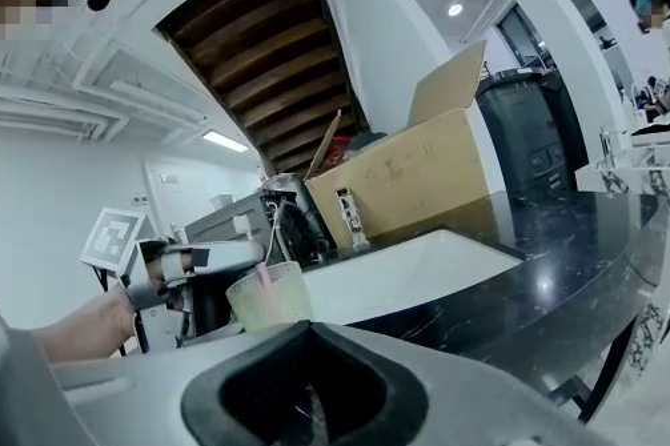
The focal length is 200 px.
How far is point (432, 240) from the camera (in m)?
0.40
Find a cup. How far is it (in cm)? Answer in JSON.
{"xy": [272, 302], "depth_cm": 15.8}
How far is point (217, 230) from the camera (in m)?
0.94
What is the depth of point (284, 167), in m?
2.58
